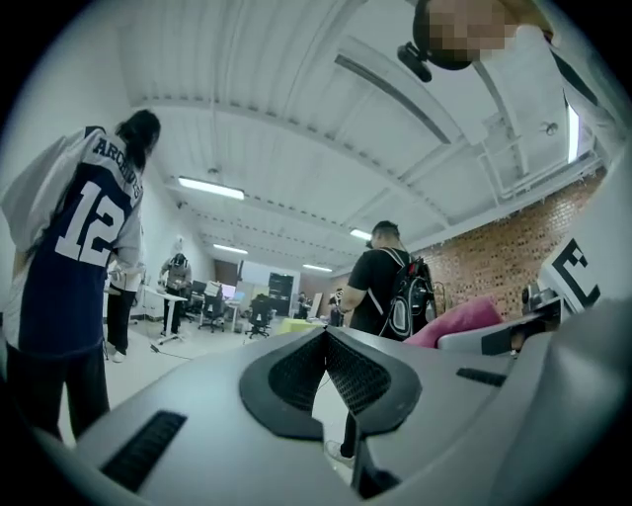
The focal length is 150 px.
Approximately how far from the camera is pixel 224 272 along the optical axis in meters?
5.34

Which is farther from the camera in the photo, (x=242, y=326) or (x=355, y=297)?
(x=242, y=326)

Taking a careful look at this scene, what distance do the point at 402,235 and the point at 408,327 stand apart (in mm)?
3641

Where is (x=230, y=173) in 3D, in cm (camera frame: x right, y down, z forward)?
(-158.4, -140.5, 218.8)

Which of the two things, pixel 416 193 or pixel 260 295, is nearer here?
pixel 416 193

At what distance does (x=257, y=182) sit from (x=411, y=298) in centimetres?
279.3

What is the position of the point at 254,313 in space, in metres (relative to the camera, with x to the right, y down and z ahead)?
(-1.751, 1.566, 3.552)

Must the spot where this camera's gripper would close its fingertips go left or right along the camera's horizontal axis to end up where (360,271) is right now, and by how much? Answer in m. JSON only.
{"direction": "right", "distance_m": 0.217}

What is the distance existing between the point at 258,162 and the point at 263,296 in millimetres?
3168

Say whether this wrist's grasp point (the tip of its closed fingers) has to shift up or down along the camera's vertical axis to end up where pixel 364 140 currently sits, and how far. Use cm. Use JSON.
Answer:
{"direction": "up", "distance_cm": 148.3}

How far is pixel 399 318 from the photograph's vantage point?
0.67 m

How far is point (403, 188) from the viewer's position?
2044mm

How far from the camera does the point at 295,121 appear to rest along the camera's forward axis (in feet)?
4.65

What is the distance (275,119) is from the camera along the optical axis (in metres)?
1.34

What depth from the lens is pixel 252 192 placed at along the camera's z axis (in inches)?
104.09

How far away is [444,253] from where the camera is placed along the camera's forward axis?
8.741ft

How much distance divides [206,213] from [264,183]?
7.655 ft

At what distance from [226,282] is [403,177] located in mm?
6426

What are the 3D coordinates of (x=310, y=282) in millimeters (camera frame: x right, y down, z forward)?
(-463, 1211, 6287)

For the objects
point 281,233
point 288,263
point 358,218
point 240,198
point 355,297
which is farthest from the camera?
point 288,263

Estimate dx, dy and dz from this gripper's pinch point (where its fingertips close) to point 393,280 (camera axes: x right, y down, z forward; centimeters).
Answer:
(40.3, 9.7, 68.9)

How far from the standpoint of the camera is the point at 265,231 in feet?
13.75

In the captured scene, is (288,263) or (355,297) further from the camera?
(288,263)

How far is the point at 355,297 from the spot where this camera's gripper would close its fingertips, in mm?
756

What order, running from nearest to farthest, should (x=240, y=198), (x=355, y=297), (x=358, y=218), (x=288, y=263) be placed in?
(x=355, y=297) < (x=240, y=198) < (x=358, y=218) < (x=288, y=263)

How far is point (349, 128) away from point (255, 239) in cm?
430.7

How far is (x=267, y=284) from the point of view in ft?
19.43
